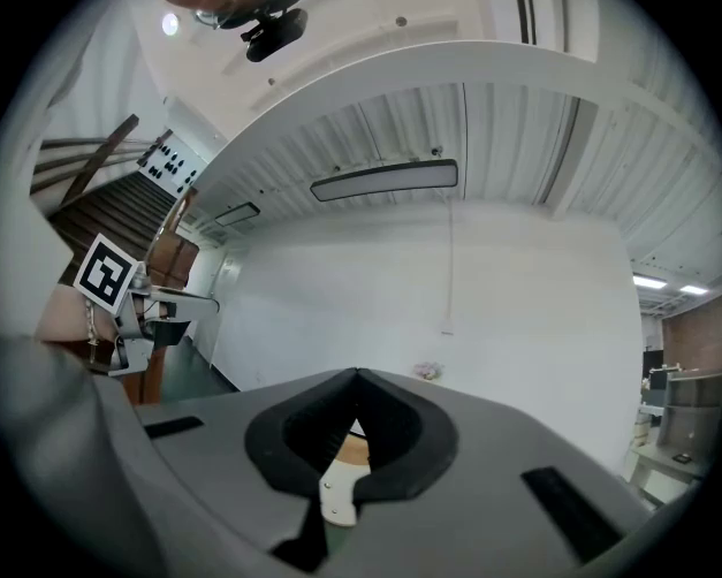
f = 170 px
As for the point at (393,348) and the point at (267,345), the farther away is the point at (267,345).
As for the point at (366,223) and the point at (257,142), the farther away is the point at (366,223).
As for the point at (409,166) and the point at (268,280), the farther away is the point at (268,280).
